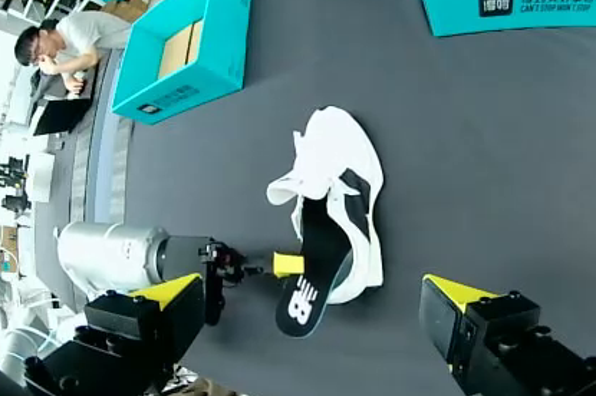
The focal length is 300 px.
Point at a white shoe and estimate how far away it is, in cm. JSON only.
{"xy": [338, 165], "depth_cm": 41.2}
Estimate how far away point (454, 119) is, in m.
0.41
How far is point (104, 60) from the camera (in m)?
1.17
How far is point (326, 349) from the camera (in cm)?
44.2
